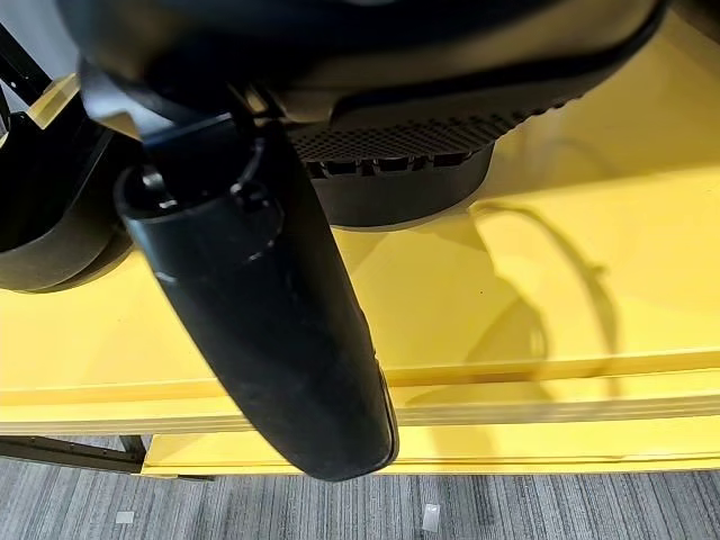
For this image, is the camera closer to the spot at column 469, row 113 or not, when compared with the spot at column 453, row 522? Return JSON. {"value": true}
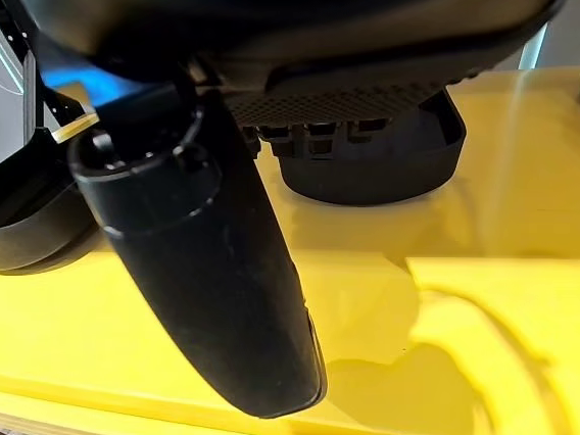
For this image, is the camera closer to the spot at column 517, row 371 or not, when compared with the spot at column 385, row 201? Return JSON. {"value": true}
